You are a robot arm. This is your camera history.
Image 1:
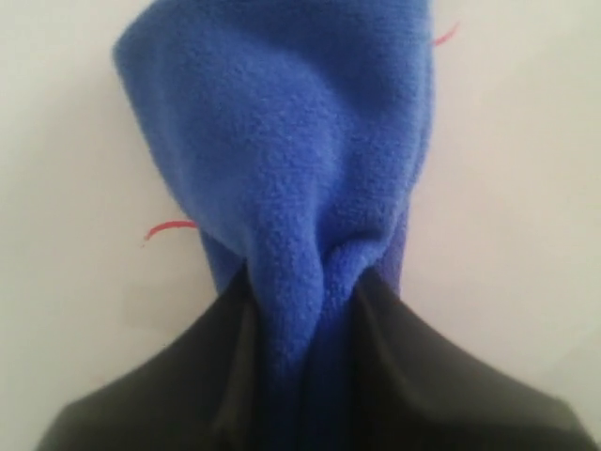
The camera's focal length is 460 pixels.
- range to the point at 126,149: 6in
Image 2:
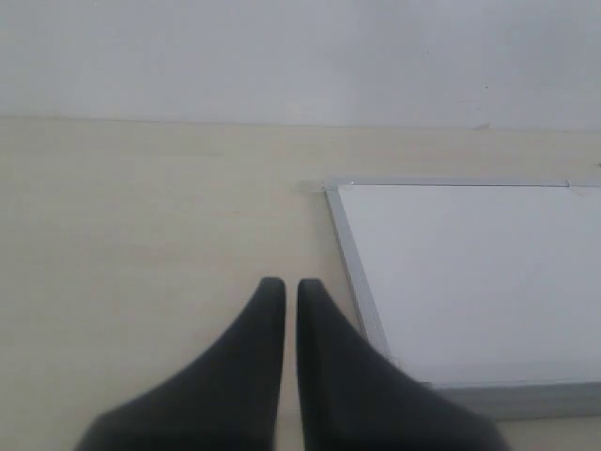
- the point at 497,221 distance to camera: 19in
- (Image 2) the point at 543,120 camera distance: 27in
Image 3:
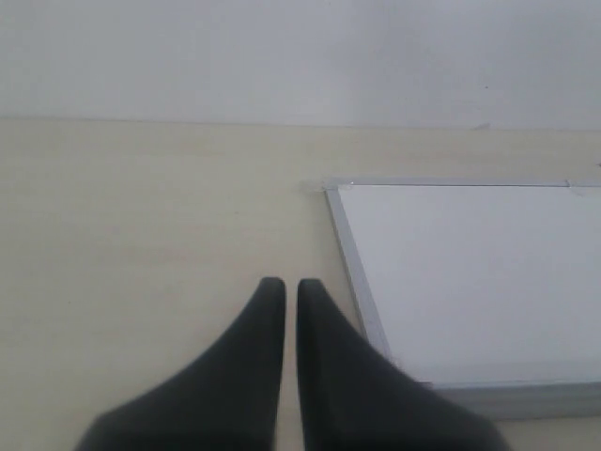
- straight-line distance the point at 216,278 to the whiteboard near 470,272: 9in
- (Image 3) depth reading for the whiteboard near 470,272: 17in
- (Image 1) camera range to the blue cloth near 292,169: 4in
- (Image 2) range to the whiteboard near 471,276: 16in
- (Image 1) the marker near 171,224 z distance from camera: 6in
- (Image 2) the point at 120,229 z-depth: 18in
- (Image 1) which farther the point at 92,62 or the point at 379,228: the point at 92,62
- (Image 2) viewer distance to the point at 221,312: 14in
